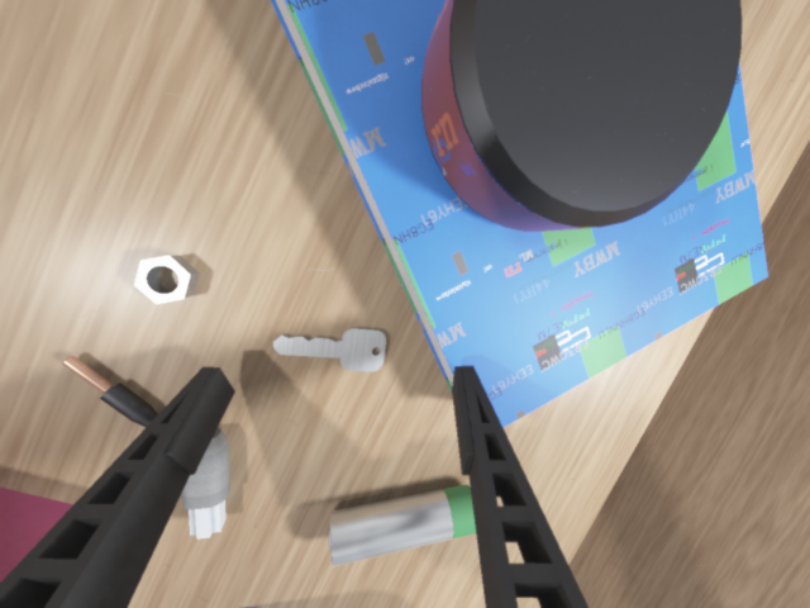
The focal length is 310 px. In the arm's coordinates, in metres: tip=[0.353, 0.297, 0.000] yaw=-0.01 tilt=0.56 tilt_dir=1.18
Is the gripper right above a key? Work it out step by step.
Key: at (343, 348)
Going straight down, the gripper lands at: (339, 357)
Gap right in the picture ≈ 0.002 m
Gap up in the picture ≈ 0.005 m
Picture right, in the arm's axes = (cos(yaw), sin(yaw)) = (cos(-0.01), sin(-0.01)) = (1.000, -0.010)
Picture up, in the arm's axes = (-sin(yaw), cos(yaw)) = (0.010, 1.000)
Move = gap right × picture right + gap up × picture up = 0.002 × (1.000, -0.010) + 0.005 × (0.010, 1.000) = (0.002, 0.005) m
Goal = tip + move = (0.353, 0.297) + (0.002, 0.005) = (0.355, 0.302) m
Length of the move = √(0.002² + 0.005²) = 0.005 m
Lined up (within 0.02 m)? 0.005 < 0.02, so yes
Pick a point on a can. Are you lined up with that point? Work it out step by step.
Can: at (576, 104)
Going straight down, the gripper lands at: (339, 357)
Gap right in the picture ≈ 0.062 m
Gap up in the picture ≈ 0.083 m
Picture right, in the arm's axes = (cos(yaw), sin(yaw)) = (cos(-0.01), sin(-0.01)) = (1.000, -0.010)
Picture up, in the arm's axes = (-sin(yaw), cos(yaw)) = (0.010, 1.000)
Move = gap right × picture right + gap up × picture up = 0.062 × (1.000, -0.010) + 0.083 × (0.010, 1.000) = (0.063, 0.082) m
Goal = tip + move = (0.353, 0.297) + (0.063, 0.082) = (0.416, 0.379) m
Length of the move = √(0.063² + 0.082²) = 0.103 m
Lined up (within 0.02 m)? 0.103 ≥ 0.02, so no
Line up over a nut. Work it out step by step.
Nut: at (153, 283)
Going straight down, the gripper lands at: (339, 357)
Gap right in the picture ≈ -0.066 m
Gap up in the picture ≈ 0.036 m
Picture right, in the arm's axes = (cos(yaw), sin(yaw)) = (cos(-0.01), sin(-0.01)) = (1.000, -0.010)
Picture up, in the arm's axes = (-sin(yaw), cos(yaw)) = (0.010, 1.000)
Move = gap right × picture right + gap up × picture up = -0.066 × (1.000, -0.010) + 0.036 × (0.010, 1.000) = (-0.066, 0.037) m
Goal = tip + move = (0.353, 0.297) + (-0.066, 0.037) = (0.287, 0.334) m
Length of the move = √((-0.066)² + 0.037²) = 0.076 m
Already lined up (within 0.02 m)? 0.076 ≥ 0.02, so no
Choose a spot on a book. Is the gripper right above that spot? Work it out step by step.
Book: at (495, 274)
Going straight down, the gripper lands at: (339, 357)
Gap right in the picture ≈ 0.061 m
Gap up in the picture ≈ 0.038 m
Picture right, in the arm's axes = (cos(yaw), sin(yaw)) = (cos(-0.01), sin(-0.01)) = (1.000, -0.010)
Picture up, in the arm's axes = (-sin(yaw), cos(yaw)) = (0.010, 1.000)
Move = gap right × picture right + gap up × picture up = 0.061 × (1.000, -0.010) + 0.038 × (0.010, 1.000) = (0.061, 0.037) m
Goal = tip + move = (0.353, 0.297) + (0.061, 0.037) = (0.414, 0.334) m
Length of the move = √(0.061² + 0.037²) = 0.071 m
Lined up (within 0.02 m)? 0.071 ≥ 0.02, so no
